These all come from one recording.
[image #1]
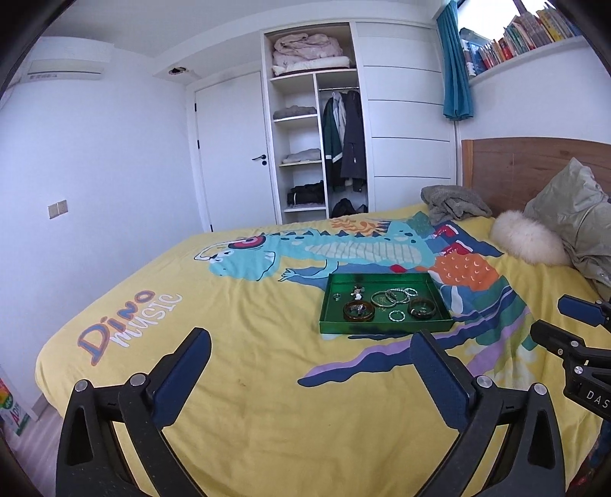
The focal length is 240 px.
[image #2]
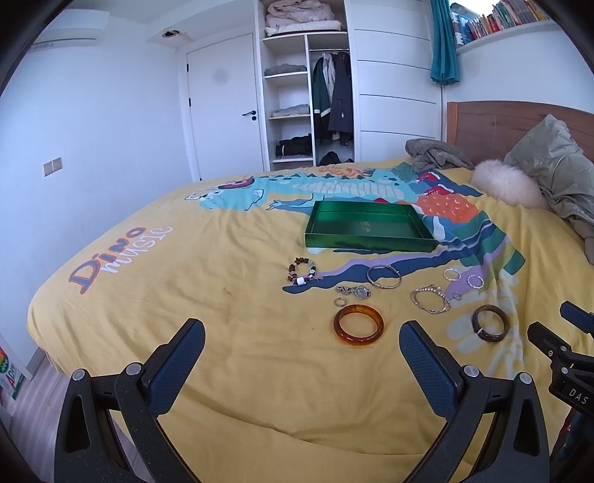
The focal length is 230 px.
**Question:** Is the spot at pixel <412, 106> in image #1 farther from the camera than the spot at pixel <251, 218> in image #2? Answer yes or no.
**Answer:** yes

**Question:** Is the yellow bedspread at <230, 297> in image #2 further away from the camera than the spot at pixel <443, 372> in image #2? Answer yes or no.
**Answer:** yes

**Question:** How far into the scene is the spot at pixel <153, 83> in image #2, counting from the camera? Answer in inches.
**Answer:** 57.3

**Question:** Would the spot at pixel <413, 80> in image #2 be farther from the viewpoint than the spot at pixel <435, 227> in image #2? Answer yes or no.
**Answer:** yes

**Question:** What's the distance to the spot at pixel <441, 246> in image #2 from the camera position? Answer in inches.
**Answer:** 18.2

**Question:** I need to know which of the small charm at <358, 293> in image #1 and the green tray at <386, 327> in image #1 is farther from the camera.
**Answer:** small charm

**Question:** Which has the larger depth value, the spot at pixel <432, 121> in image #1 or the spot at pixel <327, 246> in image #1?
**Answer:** spot at pixel <432, 121> in image #1

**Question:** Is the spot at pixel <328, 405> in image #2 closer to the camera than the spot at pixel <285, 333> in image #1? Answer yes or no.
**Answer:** yes

